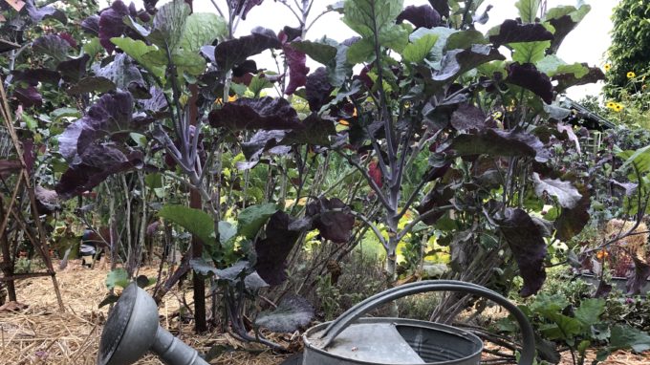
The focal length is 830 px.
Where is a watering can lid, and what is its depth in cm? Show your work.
Position in the image: (372, 345)
Endpoints: (312, 338), (424, 361)
Size in pixels = sqrt((424 - 312)^2 + (361 - 338)^2) = 114 px
Actual size: about 17.6 cm
Depth = focal length * actual size / size in pixels = 830 * 17.6 / 114 = 128.1 cm
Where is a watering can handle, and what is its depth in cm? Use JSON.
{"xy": [470, 289], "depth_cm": 123.8}
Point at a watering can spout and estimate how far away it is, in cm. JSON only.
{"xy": [186, 362], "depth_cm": 116.7}
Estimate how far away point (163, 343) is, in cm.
114.8
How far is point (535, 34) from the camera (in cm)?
138.3
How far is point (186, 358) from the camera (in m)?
1.166
